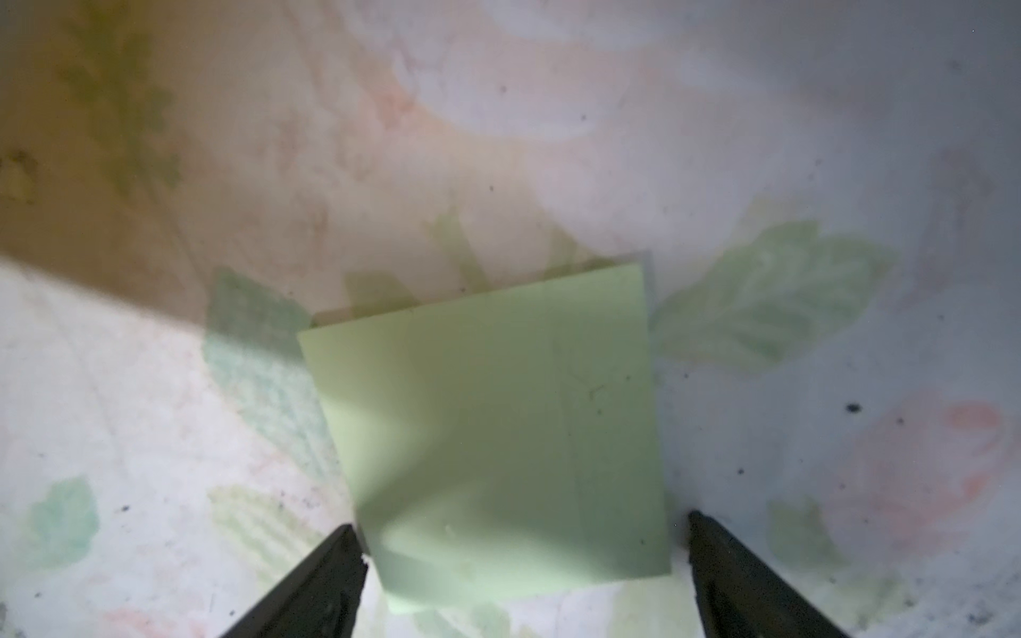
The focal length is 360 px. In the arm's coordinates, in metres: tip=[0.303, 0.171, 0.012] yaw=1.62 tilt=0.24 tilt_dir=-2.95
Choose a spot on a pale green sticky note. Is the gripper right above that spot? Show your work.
Pale green sticky note: pixel (498, 431)
Going straight down, the gripper lands at: (518, 533)
Error right in the image ≈ -0.006 m
Error up in the image ≈ 0.028 m
Image right, in the arm's axes = (cos(yaw), sin(yaw)) = (cos(1.62), sin(1.62)) = (-0.049, 0.999)
Image up, in the arm's axes = (-sin(yaw), cos(yaw)) = (-0.999, -0.049)
Move = error right * image right + error up * image up = -0.006 * (-0.049, 0.999) + 0.028 * (-0.999, -0.049) = (-0.028, -0.007) m
Target = tip + move = (0.303, 0.171) + (-0.028, -0.007) = (0.275, 0.164) m
Length of the move = sqrt((-0.028)^2 + (-0.007)^2) = 0.029 m
Lined up (within 0.02 m)? 0.029 >= 0.02, so no
